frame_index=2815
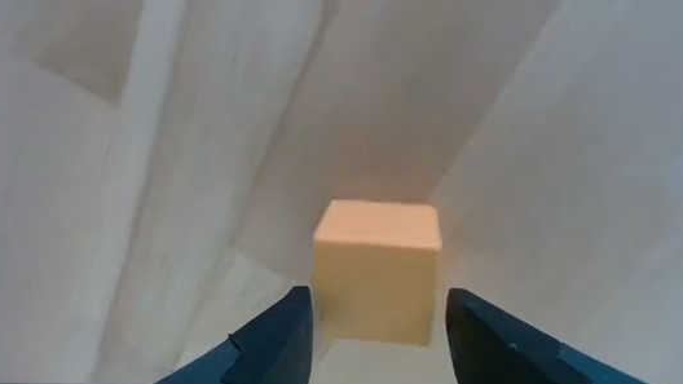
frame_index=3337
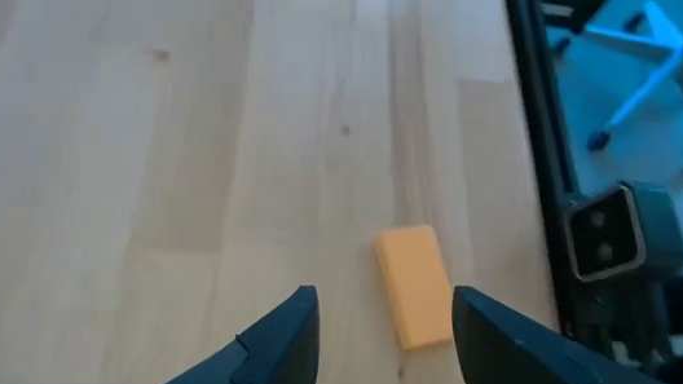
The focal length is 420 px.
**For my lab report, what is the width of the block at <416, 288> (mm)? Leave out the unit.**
34

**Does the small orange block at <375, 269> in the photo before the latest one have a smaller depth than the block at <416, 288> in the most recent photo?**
Yes.

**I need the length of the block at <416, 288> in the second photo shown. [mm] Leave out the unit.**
64

